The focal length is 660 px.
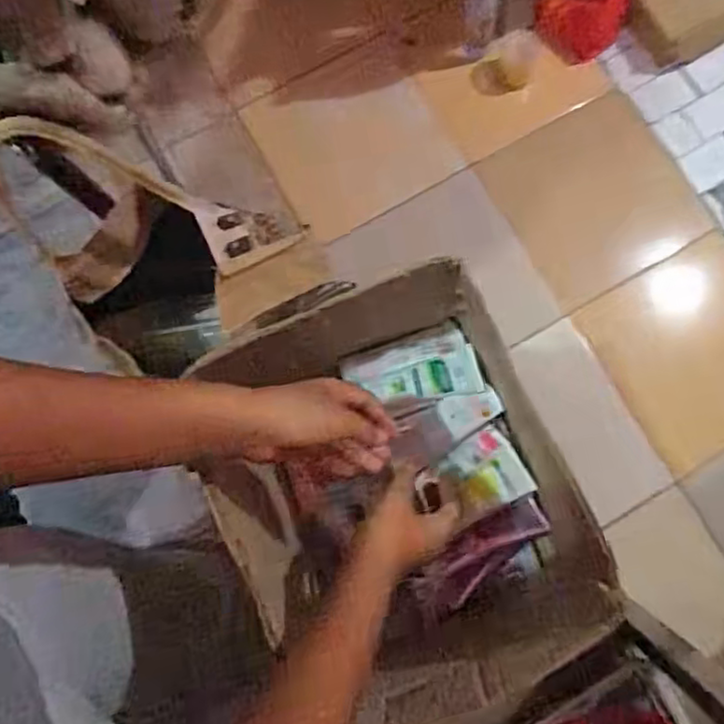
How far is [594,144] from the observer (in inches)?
56.70

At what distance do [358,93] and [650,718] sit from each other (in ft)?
4.316

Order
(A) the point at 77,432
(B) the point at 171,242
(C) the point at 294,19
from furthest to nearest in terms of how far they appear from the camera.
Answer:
(C) the point at 294,19 → (B) the point at 171,242 → (A) the point at 77,432

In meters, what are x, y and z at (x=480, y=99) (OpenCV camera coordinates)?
(0.278, -0.609, 1.464)

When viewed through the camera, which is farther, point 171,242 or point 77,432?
point 171,242

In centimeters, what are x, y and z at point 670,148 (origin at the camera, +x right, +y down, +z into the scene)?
(70.4, -49.1, 141.0)

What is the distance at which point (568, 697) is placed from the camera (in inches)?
39.47

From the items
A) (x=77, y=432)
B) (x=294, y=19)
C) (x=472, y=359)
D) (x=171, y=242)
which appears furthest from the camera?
(x=294, y=19)

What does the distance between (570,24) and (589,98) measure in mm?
166

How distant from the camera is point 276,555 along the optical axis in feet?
2.324

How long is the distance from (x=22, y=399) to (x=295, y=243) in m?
0.524

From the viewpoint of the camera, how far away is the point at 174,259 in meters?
0.928

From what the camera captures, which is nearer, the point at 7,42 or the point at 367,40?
the point at 7,42

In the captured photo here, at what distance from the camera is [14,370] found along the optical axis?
0.454m

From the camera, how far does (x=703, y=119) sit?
140.0 centimetres

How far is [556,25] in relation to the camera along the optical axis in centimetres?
139.9

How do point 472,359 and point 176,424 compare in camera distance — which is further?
point 472,359

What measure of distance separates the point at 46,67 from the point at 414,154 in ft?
3.587

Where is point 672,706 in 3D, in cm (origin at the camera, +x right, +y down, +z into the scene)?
(41.5, 45.2, 87.7)

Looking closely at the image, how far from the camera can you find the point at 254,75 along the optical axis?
1.438m

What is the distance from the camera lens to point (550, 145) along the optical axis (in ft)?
4.780

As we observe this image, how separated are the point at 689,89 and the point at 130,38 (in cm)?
132.4

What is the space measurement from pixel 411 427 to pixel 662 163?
40.14 inches
